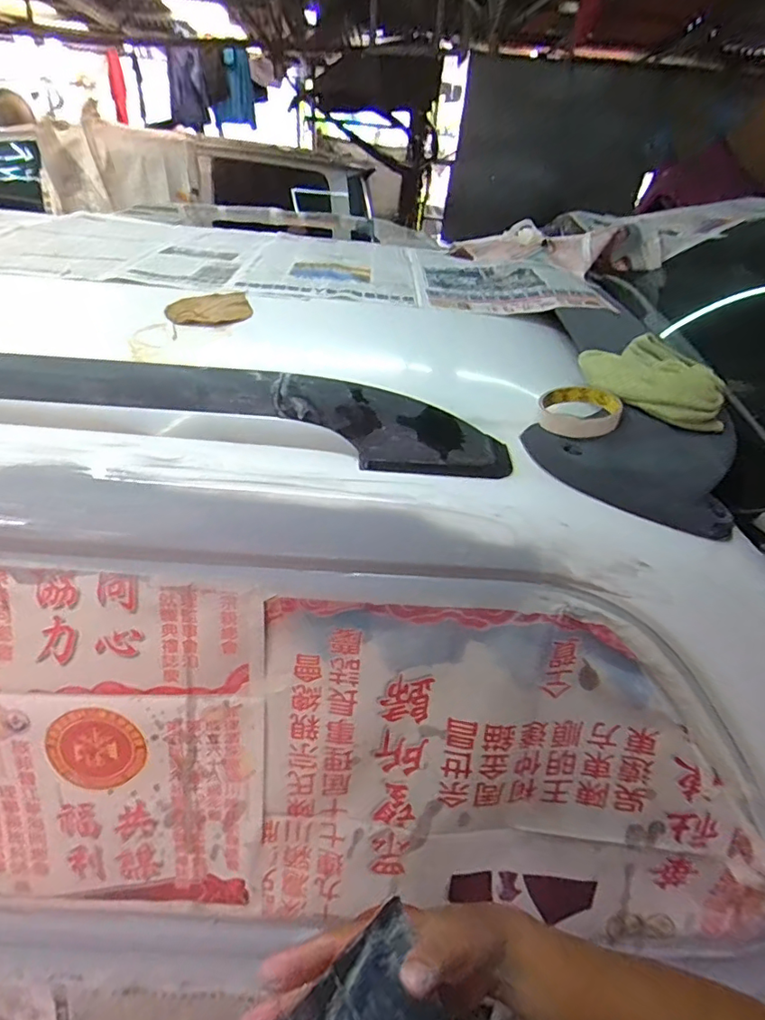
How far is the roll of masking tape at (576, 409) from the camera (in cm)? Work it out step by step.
Edge pixels: (539, 413), (623, 413)
Real size ≈ 8.8 cm
Apparent size = 623 - 539 = 84 px
Focal length ≈ 530 px
Depth = focal length * real size / apparent size = 530 * 8.8 / 84 = 55.5 cm
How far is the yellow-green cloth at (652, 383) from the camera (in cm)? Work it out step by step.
Edge pixels: (579, 355), (724, 425)
Real size ≈ 17.9 cm
Apparent size = sqrt((724 - 579)^2 + (425 - 355)^2) = 161 px
Depth = focal length * real size / apparent size = 530 * 17.9 / 161 = 58.9 cm
